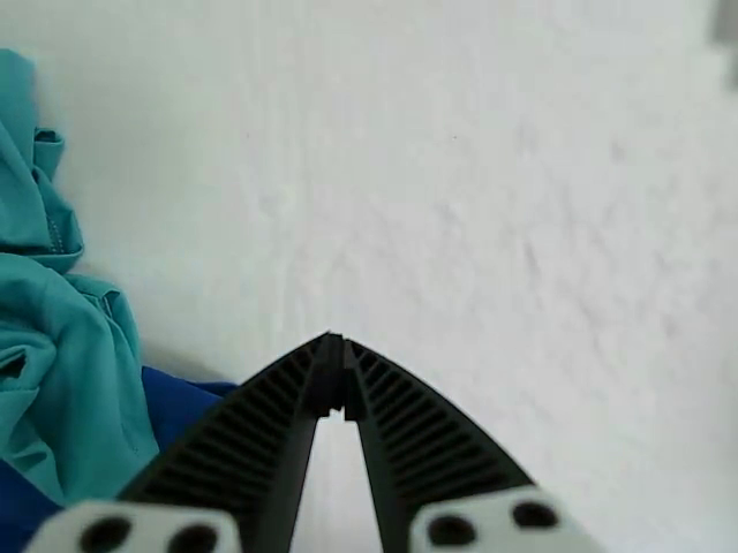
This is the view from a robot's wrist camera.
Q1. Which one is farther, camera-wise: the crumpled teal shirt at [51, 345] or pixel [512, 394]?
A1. Pixel [512, 394].

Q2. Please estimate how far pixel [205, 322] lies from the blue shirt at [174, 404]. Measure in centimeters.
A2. 4.1 centimeters.

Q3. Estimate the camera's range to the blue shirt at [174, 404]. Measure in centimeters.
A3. 22.8 centimeters.

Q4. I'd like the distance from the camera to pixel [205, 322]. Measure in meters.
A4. 0.249 meters.

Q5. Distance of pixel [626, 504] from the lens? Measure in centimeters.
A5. 25.7 centimeters.

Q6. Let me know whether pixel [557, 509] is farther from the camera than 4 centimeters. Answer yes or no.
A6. Yes.

